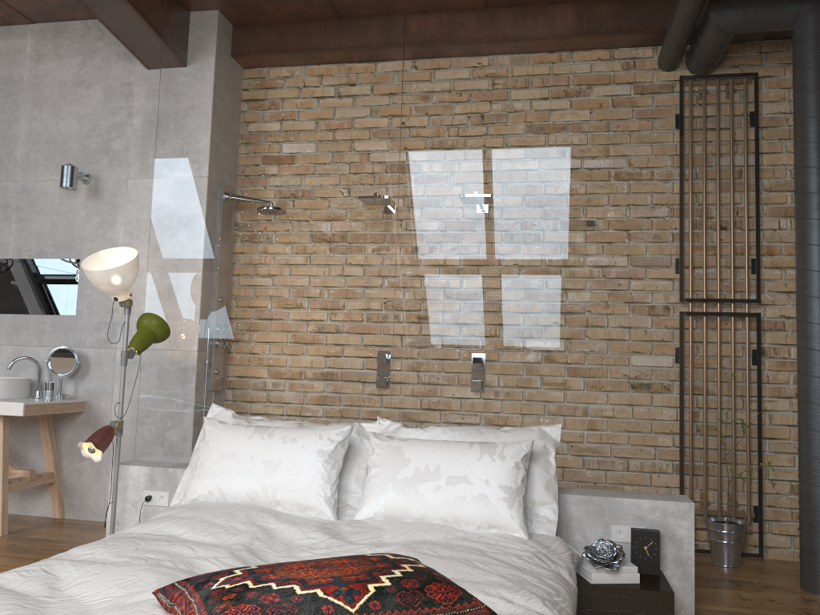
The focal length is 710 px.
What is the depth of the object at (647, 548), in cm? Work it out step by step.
Endpoints: (645, 528), (645, 574)
Actual size ~ 19.6 cm
Size in pixels = 574 - 528 = 46 px
Depth = focal length * actual size / size in pixels = 710 * 19.6 / 46 = 302.5 cm
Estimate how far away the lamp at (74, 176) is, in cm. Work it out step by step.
Endpoints: (60, 176), (90, 176)
Actual size ~ 20.0 cm
Size in pixels = 90 - 60 = 30 px
Depth = focal length * actual size / size in pixels = 710 * 20.0 / 30 = 473.3 cm
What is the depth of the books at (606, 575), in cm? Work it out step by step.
Endpoints: (576, 570), (639, 576)
Actual size ~ 26.3 cm
Size in pixels = sqrt((639 - 576)**2 + (576 - 570)**2) = 63 px
Depth = focal length * actual size / size in pixels = 710 * 26.3 / 63 = 296.4 cm
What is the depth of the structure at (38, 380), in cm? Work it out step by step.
Endpoints: (9, 364), (41, 398)
Actual size ~ 30.2 cm
Size in pixels = sqrt((41 - 9)**2 + (398 - 364)**2) = 47 px
Depth = focal length * actual size / size in pixels = 710 * 30.2 / 47 = 456.2 cm
